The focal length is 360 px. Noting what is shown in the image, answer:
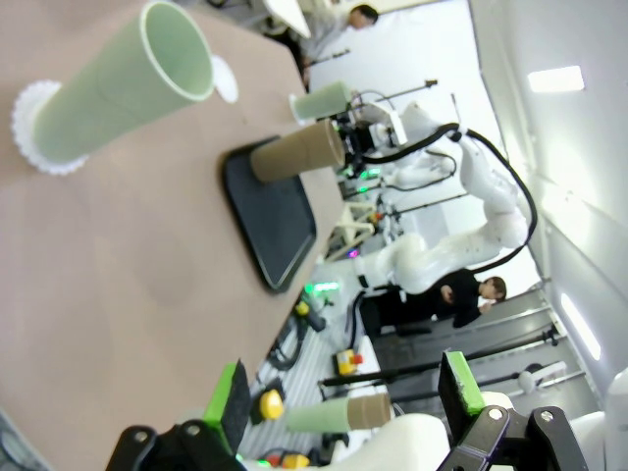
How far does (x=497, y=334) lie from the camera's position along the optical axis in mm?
3524

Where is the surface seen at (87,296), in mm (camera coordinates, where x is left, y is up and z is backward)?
(204, -50, -275)

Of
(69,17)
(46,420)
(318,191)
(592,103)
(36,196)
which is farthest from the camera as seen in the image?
(592,103)

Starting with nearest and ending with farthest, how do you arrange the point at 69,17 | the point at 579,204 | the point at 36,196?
the point at 36,196 → the point at 69,17 → the point at 579,204

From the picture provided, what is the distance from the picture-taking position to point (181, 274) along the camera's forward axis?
407 millimetres

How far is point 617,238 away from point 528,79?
166.4 centimetres

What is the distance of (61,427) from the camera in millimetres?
207

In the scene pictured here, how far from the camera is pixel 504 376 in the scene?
115.60 inches

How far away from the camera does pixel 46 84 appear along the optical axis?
25.2 centimetres

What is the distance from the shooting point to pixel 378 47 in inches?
124.79

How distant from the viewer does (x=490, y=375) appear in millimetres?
3136

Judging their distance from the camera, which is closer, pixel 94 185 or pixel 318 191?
pixel 94 185

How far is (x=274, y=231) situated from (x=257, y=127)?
0.227 metres

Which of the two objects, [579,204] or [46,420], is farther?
[579,204]

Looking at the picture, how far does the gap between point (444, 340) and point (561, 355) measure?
4.504ft

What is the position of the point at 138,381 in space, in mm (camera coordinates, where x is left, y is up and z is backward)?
(173, -138, -304)

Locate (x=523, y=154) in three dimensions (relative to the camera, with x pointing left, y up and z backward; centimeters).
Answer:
(-225.1, 93.0, -332.6)

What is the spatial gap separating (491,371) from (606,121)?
257.2 centimetres

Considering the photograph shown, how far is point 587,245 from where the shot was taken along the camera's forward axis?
2.597m

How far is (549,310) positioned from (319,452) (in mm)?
3771

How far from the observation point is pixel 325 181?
1.111 m

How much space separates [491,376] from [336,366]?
2.722 meters

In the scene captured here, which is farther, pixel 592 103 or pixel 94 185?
pixel 592 103
